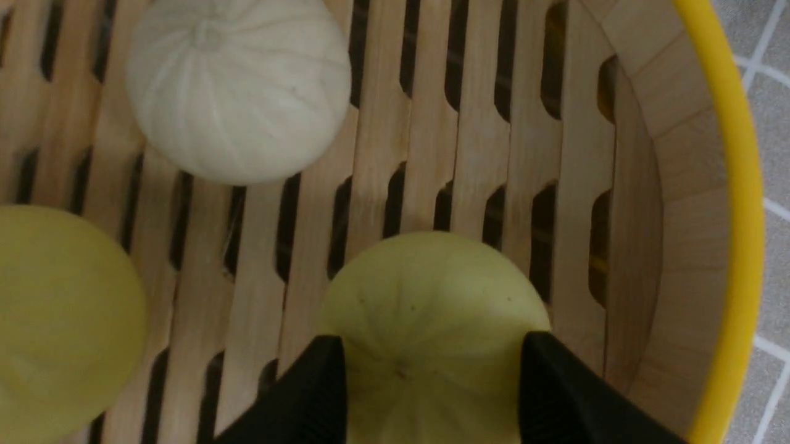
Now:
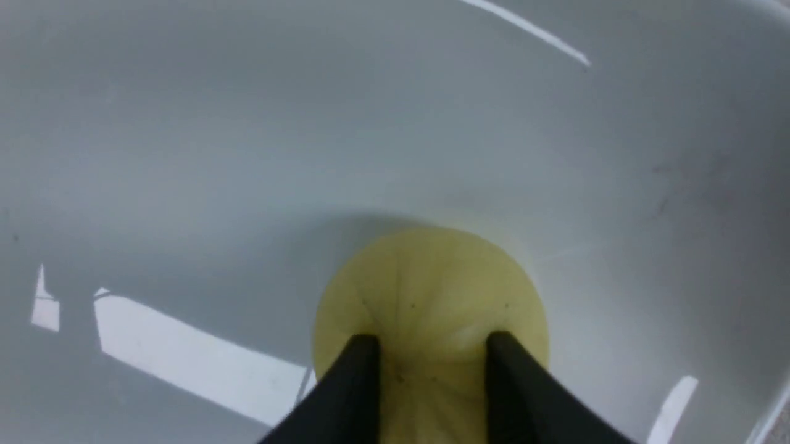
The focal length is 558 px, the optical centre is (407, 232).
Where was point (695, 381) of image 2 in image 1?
out of view
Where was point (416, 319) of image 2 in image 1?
moved
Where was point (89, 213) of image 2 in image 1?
out of view
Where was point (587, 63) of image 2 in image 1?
out of view
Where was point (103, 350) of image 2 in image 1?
out of view
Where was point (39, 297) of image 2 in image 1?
out of view
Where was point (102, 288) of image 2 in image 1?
out of view
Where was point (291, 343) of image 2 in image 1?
out of view
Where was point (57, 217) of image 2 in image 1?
out of view
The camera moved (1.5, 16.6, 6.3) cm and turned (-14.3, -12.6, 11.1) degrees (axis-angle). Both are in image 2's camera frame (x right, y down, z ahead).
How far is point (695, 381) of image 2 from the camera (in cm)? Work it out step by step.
Same point in image 1: out of view, so can't triangulate
Depth by eye ≈ 14.0 cm
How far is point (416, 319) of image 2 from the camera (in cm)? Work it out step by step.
Same point in image 1: it moved, so can't triangulate
Depth by eye ≈ 11.7 cm
